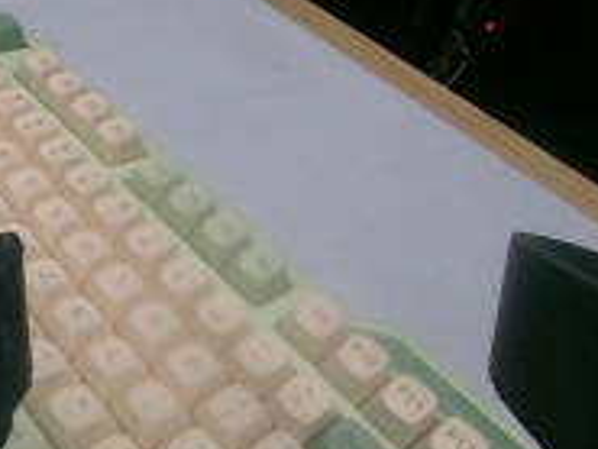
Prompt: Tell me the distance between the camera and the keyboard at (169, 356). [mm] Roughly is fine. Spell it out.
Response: Two hundred four millimetres.

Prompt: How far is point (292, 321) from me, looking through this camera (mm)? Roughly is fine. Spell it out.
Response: Two hundred thirty millimetres.

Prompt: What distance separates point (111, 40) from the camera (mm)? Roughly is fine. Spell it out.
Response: Four hundred twenty-two millimetres.

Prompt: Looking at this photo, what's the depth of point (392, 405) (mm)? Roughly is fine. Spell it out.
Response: Two hundred twelve millimetres.

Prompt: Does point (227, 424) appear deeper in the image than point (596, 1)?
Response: No.

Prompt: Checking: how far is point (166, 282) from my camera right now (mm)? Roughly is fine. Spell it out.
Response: Two hundred twenty-five millimetres.

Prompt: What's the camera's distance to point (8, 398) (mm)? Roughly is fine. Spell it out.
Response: Eighty-five millimetres.

